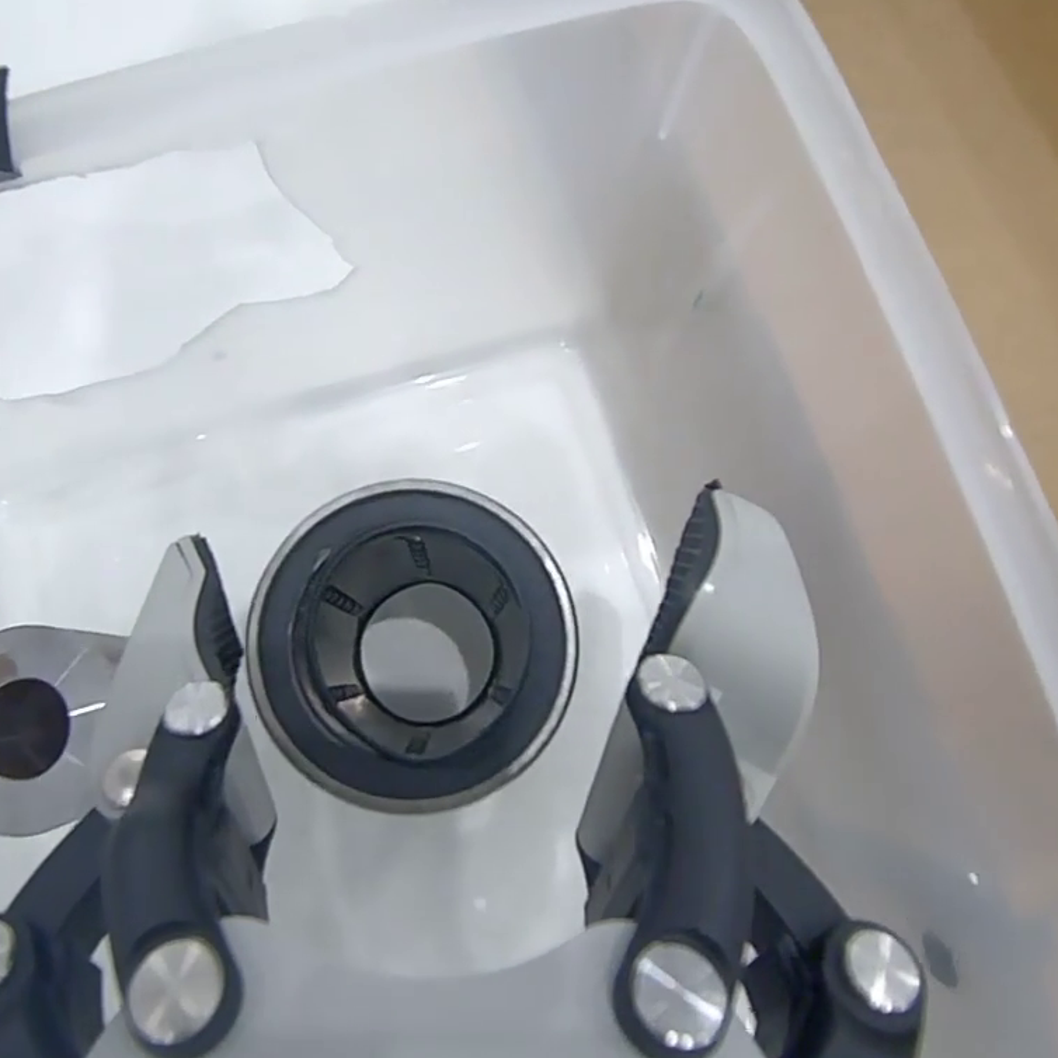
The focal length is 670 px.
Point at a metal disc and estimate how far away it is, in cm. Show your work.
Pixel: (6, 731)
Edges: (0, 834), (33, 626)
Size in the image = √((33 − 0)² + (834 − 626)²) = 211 px
Physical size ≈ 3.7 cm
Distance = focal length × physical size ÷ size in the image = 670 × 3.7 ÷ 211 = 11.7 cm
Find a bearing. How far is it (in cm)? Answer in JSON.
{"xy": [414, 663], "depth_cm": 16.9}
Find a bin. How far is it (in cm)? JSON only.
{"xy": [846, 237], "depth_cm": 8.8}
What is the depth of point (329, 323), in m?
0.16
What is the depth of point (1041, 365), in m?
0.18
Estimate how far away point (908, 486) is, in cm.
8.9
